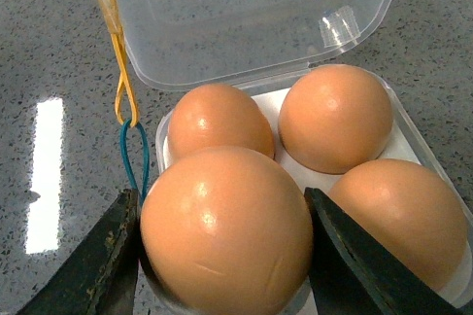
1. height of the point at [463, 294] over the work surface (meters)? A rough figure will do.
It's 0.04 m up.
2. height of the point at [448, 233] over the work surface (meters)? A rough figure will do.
Its height is 0.06 m.
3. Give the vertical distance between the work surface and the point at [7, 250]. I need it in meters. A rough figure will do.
Its height is 0.00 m.
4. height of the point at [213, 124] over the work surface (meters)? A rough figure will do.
Its height is 0.06 m.
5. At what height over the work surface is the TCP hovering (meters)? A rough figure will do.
The tips are 0.08 m up.
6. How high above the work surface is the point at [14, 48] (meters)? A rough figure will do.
Its height is 0.00 m.
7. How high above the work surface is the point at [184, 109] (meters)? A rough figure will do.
Its height is 0.06 m.
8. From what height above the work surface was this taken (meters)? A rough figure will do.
The camera is at 0.17 m.
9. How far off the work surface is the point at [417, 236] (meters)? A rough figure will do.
It's 0.06 m up.
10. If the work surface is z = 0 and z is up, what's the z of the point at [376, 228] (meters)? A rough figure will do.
Its height is 0.06 m.
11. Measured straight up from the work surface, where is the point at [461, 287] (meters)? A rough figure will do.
Its height is 0.04 m.
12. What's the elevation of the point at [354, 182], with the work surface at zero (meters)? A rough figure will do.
Its height is 0.05 m.
